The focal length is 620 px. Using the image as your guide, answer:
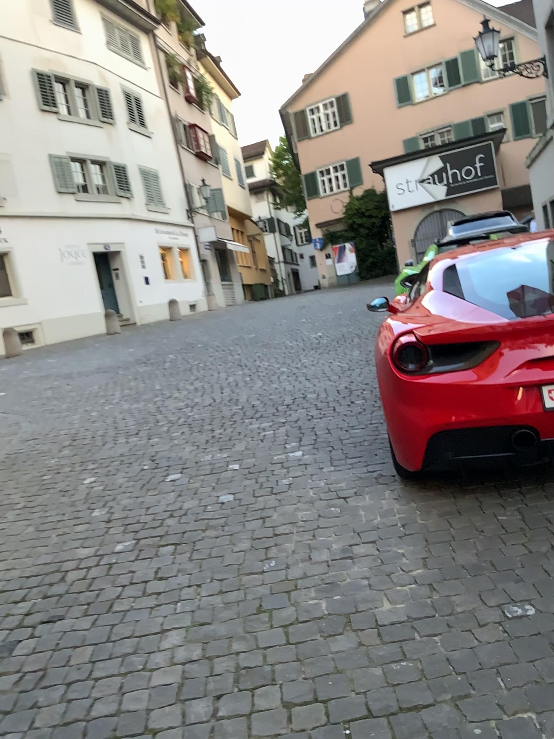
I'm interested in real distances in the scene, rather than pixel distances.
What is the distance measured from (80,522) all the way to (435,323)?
7.74ft

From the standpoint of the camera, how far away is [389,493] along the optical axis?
3.33 meters

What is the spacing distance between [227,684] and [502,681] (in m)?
0.87

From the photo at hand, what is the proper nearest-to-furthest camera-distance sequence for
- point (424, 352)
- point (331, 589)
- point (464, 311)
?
point (331, 589) → point (424, 352) → point (464, 311)

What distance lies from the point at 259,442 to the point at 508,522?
2299mm

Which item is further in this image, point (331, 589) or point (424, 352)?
point (424, 352)

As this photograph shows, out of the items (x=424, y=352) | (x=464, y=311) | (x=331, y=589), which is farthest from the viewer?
(x=464, y=311)

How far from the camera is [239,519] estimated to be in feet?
11.0

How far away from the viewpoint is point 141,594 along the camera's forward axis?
107 inches

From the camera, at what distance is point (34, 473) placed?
4.87 metres

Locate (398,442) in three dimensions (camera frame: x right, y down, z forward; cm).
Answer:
(61, 40, 309)

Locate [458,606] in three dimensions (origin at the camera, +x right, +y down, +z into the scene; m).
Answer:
(0.66, 0.89, 2.23)

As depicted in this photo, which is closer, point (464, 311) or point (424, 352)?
point (424, 352)

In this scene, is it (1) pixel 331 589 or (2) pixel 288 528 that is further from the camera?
(2) pixel 288 528

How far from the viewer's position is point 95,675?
2213mm

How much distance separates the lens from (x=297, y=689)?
6.46 ft

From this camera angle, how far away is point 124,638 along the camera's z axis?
2408 millimetres

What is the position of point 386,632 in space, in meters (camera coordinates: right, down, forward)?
(0.39, 0.95, 2.16)

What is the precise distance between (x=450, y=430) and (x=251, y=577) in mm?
1124

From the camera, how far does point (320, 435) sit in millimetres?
4594

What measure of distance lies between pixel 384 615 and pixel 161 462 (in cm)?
269

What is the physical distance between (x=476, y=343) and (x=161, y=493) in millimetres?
2200

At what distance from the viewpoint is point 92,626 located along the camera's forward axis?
253 centimetres
